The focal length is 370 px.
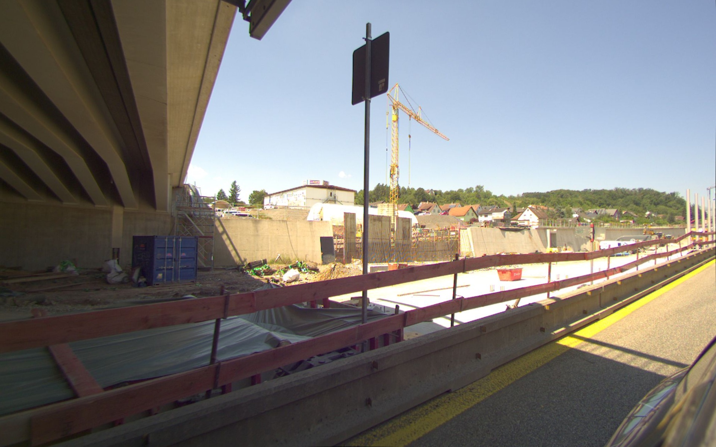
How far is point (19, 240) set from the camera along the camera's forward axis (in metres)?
22.1

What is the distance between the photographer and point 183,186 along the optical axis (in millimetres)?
36795

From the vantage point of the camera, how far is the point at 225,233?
29.8 metres

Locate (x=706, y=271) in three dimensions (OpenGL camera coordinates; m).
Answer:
(10.84, -1.55, -11.35)

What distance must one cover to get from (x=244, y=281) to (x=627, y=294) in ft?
63.0

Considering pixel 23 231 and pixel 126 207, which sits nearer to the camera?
pixel 23 231

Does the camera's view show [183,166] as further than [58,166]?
Yes

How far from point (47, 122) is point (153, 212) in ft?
47.2

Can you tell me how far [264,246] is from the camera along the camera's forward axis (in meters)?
30.8

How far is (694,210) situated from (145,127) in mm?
43654

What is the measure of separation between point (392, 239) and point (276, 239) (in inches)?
738

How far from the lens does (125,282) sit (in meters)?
19.7

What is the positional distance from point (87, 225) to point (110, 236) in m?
1.47

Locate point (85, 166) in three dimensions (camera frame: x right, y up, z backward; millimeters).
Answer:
(-14173, 2688, -19633)

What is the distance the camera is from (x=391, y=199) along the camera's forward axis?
205 feet

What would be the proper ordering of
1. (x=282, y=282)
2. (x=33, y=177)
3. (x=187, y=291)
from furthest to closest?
(x=33, y=177)
(x=282, y=282)
(x=187, y=291)

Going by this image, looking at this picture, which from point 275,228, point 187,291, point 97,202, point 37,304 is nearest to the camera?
point 37,304

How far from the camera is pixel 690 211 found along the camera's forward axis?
111 feet

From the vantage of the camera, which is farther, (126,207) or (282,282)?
(126,207)

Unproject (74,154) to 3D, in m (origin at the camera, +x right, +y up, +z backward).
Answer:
(-12.03, 2.72, -15.97)

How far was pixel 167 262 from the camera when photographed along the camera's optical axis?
20193mm

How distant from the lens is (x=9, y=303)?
12562 mm

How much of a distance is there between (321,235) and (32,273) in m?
19.6
